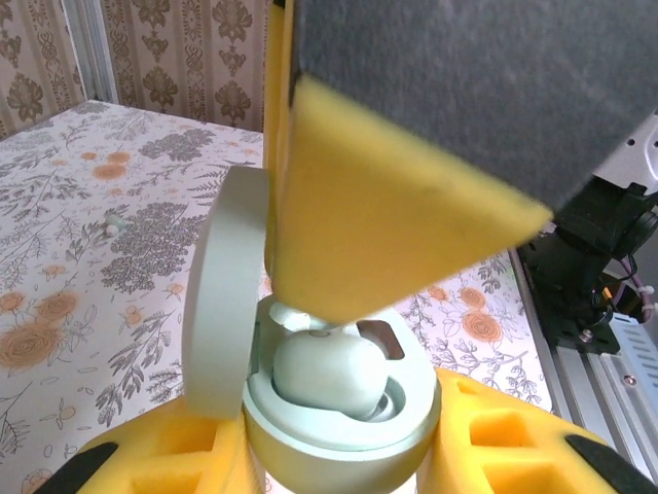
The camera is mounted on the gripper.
Which is safer from a crop that removes the top part of the photo, the hinged lid or the pale earbud at (325, 369)?
Answer:
the pale earbud
In top-left-origin pixel coordinates, is the y of the hinged lid minus the y of the pale earbud at (325, 369) negative or positive?
Answer:
negative
